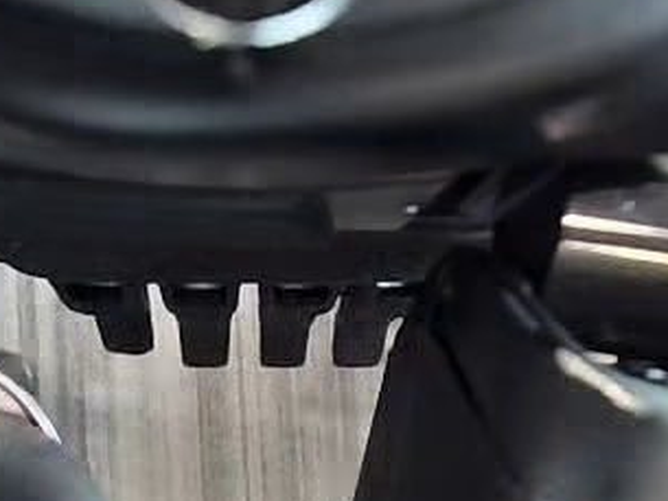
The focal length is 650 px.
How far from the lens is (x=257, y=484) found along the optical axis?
579 mm

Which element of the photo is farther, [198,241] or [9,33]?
[198,241]

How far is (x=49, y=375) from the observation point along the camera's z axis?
1.749 ft

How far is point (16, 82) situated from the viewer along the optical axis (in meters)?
0.050

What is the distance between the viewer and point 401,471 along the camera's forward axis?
0.059 m

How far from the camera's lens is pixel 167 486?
552mm

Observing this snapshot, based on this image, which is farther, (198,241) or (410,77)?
(198,241)

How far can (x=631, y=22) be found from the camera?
5.0 centimetres

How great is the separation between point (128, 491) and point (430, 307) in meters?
0.552

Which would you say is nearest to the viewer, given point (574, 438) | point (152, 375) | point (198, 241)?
point (574, 438)

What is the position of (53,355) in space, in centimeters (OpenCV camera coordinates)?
(-24.2, 8.8, 53.7)

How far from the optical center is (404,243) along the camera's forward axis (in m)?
0.075

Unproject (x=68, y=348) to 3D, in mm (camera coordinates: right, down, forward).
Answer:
(-229, 82, 542)

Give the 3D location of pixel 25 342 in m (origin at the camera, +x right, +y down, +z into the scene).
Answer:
(-0.264, 0.075, 0.531)

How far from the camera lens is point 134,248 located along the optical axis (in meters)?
0.075

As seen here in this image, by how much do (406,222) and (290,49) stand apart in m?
0.024

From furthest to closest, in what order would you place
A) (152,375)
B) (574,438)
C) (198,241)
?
(152,375) → (198,241) → (574,438)

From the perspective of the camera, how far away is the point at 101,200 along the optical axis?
2.43 inches

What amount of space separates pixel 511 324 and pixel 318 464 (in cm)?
58.2

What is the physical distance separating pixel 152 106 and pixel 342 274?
1.47 inches

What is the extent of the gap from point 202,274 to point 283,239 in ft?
0.058

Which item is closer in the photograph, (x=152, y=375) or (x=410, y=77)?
(x=410, y=77)

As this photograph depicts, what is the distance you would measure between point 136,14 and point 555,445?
0.140 ft
